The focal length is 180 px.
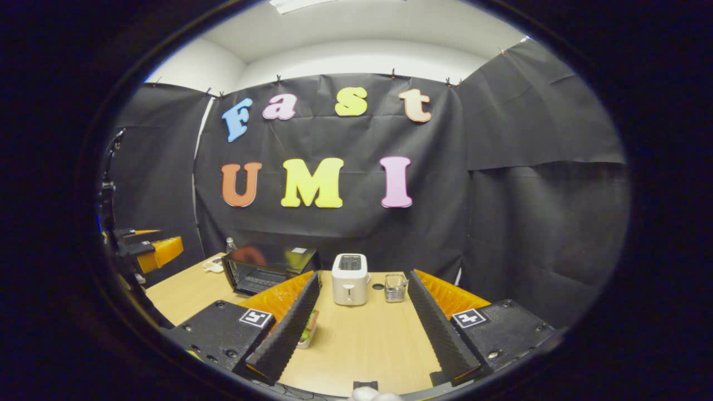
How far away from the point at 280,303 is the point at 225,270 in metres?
0.628

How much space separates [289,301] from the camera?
0.097 m

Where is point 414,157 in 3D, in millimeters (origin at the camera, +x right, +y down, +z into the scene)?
(304, -284, 897)

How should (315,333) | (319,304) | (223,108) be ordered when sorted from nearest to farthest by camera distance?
(315,333) < (319,304) < (223,108)

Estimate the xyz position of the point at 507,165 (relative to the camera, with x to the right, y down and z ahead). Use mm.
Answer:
(623, -184, 532)

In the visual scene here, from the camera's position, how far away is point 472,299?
0.081 meters

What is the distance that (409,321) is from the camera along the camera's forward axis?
459mm

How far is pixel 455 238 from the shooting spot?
899 millimetres

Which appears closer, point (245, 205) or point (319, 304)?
point (319, 304)

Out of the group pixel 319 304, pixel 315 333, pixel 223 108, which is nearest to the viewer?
pixel 315 333

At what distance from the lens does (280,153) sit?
37.80 inches

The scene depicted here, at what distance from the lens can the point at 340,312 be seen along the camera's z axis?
21.01 inches

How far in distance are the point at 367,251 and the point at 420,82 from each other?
1.278 meters

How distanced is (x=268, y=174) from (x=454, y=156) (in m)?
1.074

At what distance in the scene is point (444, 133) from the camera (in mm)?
878

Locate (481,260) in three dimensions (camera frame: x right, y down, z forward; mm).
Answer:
(634, 330, 715)

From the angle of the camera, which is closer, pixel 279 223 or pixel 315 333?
pixel 315 333

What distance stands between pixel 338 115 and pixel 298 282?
104.6cm

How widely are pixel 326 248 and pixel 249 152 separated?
814 mm

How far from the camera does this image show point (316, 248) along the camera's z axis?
37.81 inches

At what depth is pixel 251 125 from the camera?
2.983 ft

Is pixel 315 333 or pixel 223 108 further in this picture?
pixel 223 108

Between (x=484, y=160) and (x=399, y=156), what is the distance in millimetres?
462
